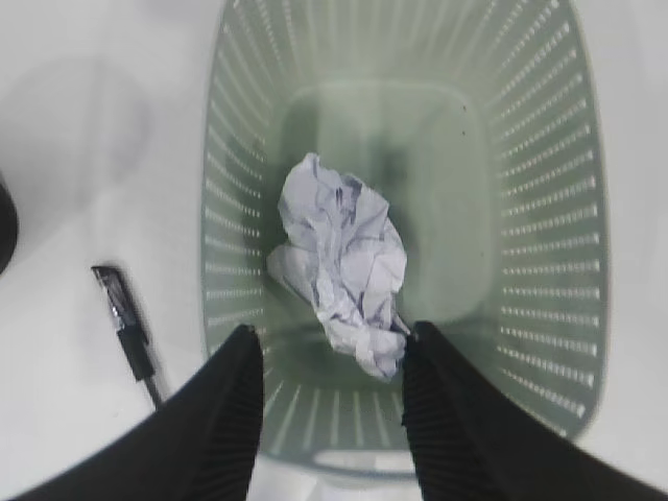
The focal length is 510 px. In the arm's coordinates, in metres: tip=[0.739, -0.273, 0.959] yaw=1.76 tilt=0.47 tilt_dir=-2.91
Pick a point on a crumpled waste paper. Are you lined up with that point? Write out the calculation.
Crumpled waste paper: at (343, 264)
Where the gripper would land: (331, 300)
Offset right in the image ≈ 0.006 m
Offset up in the image ≈ 0.015 m
Image right, in the arm's axes = (cos(yaw), sin(yaw)) = (cos(1.76), sin(1.76)) = (-0.188, 0.982)
Image up, in the arm's axes = (-sin(yaw), cos(yaw)) = (-0.982, -0.188)
Move = offset right * image right + offset up * image up = 0.006 * (-0.188, 0.982) + 0.015 * (-0.982, -0.188) = (-0.016, 0.003) m
Target = tip + move = (0.739, -0.273) + (-0.016, 0.003) = (0.723, -0.270) m
Length of the move = sqrt((-0.016)^2 + 0.003^2) = 0.016 m
Lined up (within 0.02 m)? 0.016 < 0.02, so yes
